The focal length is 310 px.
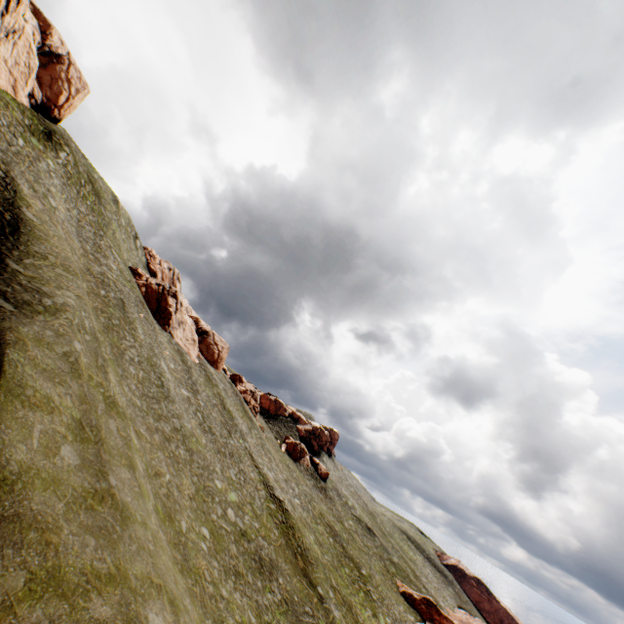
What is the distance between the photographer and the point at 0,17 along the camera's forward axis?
3338 centimetres

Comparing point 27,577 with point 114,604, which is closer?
point 27,577

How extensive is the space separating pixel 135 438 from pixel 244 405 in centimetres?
3893

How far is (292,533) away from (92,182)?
5933cm

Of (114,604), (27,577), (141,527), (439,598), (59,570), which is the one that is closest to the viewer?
(27,577)

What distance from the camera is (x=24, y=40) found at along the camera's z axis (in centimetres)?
3772

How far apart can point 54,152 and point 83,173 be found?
5826 mm

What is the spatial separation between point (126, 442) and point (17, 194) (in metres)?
23.9

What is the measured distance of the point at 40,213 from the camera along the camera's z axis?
93.5 feet

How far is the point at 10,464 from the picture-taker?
1102 centimetres

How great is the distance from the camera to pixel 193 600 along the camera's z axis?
19.4m

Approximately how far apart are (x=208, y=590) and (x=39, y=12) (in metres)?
66.8

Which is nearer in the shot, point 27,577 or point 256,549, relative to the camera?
point 27,577

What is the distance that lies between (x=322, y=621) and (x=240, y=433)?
78.8 feet

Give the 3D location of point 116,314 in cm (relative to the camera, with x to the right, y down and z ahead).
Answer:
(-2142, 27, 3419)

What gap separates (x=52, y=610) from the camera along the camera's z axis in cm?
977

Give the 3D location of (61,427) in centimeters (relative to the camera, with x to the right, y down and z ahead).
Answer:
(-1140, 527, 1422)

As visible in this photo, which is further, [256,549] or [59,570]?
[256,549]

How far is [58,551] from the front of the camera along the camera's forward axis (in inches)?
431

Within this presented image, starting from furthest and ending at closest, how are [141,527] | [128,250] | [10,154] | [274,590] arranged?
1. [128,250]
2. [10,154]
3. [274,590]
4. [141,527]

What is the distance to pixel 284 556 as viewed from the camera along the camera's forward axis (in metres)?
34.3

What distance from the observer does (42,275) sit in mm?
20453

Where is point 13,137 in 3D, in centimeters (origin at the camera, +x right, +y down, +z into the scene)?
(-3248, -1891, 3391)
